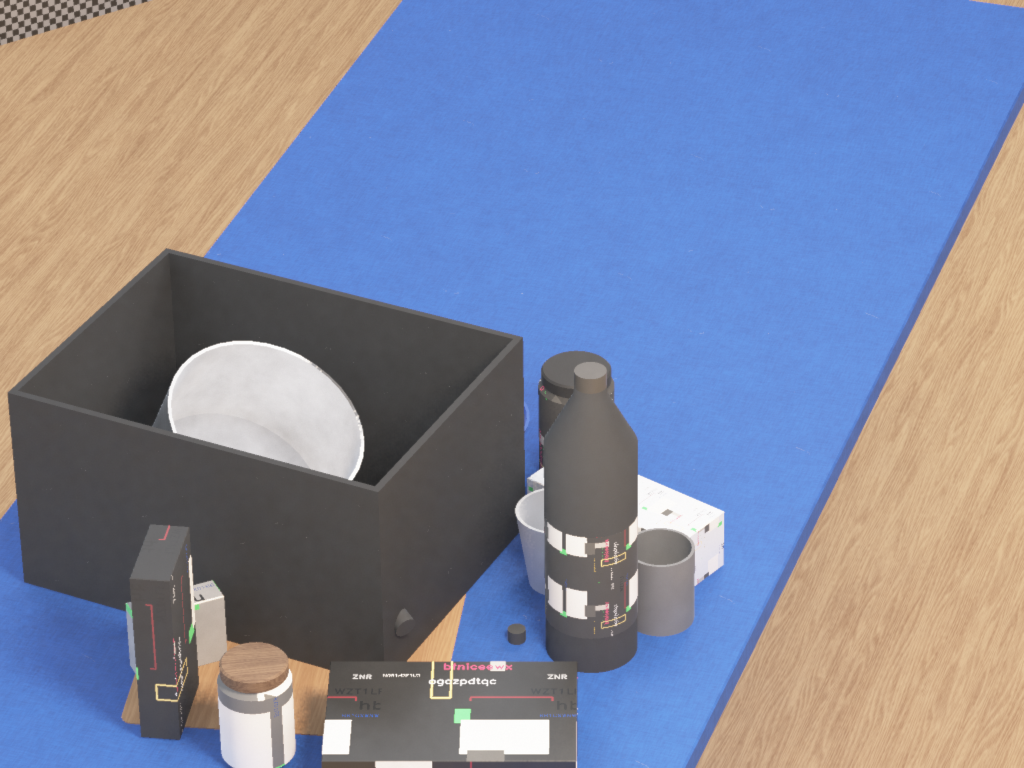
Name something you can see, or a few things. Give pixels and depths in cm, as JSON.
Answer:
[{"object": "bottle", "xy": [591, 529], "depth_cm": 405.2}, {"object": "cap", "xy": [516, 634], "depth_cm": 417.3}]

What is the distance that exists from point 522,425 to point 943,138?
3.056 ft

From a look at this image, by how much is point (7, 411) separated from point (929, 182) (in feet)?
6.06

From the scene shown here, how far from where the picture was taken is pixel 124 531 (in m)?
4.18

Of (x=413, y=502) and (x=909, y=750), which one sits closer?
(x=413, y=502)

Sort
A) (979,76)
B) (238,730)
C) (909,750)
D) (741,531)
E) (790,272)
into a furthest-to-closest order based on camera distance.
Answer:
(909,750)
(979,76)
(790,272)
(741,531)
(238,730)

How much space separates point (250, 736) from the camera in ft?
13.07

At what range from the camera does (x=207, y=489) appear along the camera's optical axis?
4.10 m

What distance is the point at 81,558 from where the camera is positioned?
4.22 m

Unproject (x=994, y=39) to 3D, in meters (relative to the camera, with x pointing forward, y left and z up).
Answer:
(5.214, -0.576, 0.411)

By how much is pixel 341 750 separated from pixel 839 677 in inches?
74.22

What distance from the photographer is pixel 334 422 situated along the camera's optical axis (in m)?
4.32

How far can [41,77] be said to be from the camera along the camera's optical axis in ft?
23.50

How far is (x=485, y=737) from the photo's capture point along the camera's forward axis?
3.95 m

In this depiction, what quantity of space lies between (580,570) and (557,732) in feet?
0.62

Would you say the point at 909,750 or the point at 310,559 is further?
the point at 909,750

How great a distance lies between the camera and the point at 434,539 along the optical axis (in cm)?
415.1

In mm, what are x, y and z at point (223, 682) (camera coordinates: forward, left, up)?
(3975, 263, -272)
